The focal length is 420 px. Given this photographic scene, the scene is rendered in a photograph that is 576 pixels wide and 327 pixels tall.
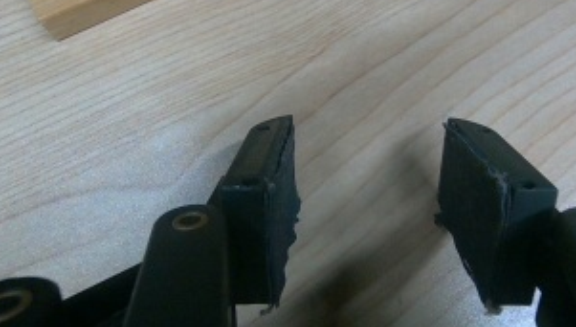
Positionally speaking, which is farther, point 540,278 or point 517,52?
point 517,52

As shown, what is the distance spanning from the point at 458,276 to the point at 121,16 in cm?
12.4

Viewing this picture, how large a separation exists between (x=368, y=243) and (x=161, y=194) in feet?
0.18

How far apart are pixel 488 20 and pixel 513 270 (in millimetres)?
87

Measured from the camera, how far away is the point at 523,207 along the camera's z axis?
65 millimetres

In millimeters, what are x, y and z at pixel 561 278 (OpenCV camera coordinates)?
(42, 18, 60)

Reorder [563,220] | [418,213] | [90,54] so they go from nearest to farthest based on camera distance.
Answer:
[563,220] → [418,213] → [90,54]

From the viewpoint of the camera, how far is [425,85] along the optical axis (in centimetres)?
11.8

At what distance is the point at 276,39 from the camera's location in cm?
12.7

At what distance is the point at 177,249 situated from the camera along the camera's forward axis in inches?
2.58

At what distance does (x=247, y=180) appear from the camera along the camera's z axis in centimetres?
7.4

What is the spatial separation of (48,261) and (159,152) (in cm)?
3.7

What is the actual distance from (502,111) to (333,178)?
53 millimetres

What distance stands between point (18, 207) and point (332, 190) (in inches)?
3.24

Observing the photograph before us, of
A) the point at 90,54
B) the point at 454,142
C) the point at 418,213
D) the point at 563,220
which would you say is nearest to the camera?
the point at 563,220

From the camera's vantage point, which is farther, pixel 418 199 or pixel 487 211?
pixel 418 199

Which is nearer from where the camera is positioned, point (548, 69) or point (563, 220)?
point (563, 220)

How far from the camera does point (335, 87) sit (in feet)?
0.39

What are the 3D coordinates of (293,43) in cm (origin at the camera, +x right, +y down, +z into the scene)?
(0.2, -3.7, 12.6)

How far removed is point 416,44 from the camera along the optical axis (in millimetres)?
122

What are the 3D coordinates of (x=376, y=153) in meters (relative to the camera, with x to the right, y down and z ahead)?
(0.024, -0.003, 0.113)

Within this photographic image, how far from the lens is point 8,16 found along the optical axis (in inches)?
5.39

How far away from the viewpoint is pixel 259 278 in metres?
0.08
